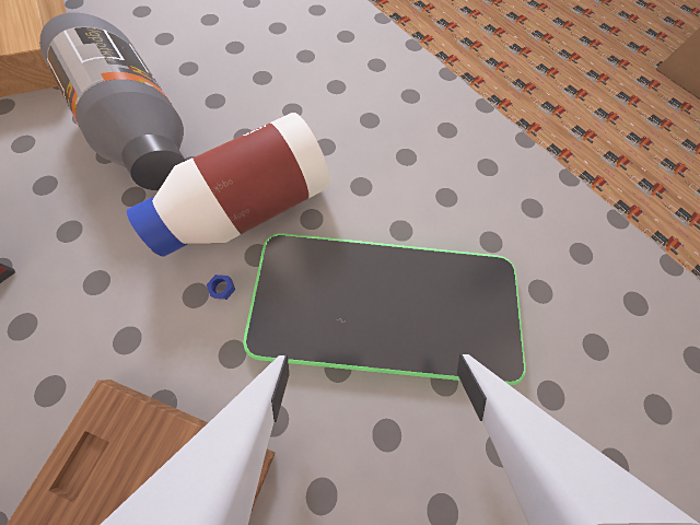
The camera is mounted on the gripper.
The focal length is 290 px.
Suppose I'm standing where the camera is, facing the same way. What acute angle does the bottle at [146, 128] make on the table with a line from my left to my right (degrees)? 55
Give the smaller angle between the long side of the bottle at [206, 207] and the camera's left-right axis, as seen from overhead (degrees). 33
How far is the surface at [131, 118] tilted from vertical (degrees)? 57
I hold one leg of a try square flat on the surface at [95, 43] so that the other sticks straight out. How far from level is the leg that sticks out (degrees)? 70
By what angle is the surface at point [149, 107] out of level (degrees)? 50
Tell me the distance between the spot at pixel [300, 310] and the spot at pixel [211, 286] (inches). 2.1
